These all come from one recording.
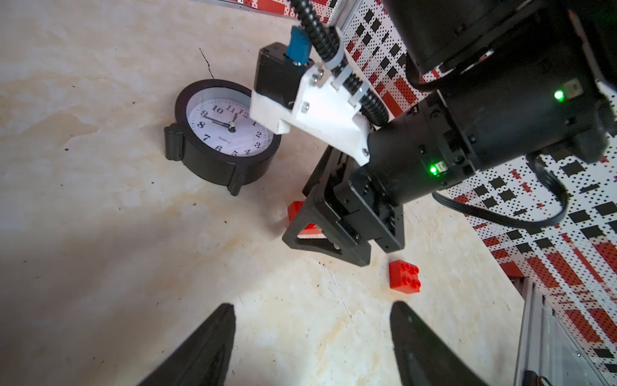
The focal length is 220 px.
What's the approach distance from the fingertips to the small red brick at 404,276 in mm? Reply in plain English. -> 134 mm forward.
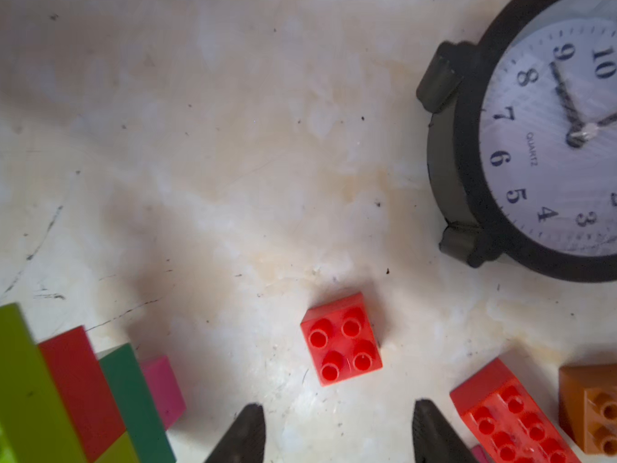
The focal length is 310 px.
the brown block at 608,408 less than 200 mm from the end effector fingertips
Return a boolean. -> true
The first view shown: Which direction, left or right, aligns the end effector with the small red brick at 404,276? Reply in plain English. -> It's right for the small red brick at 404,276.
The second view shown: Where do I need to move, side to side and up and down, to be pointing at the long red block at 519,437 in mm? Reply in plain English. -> Move the gripper 86 mm right and 48 mm down.
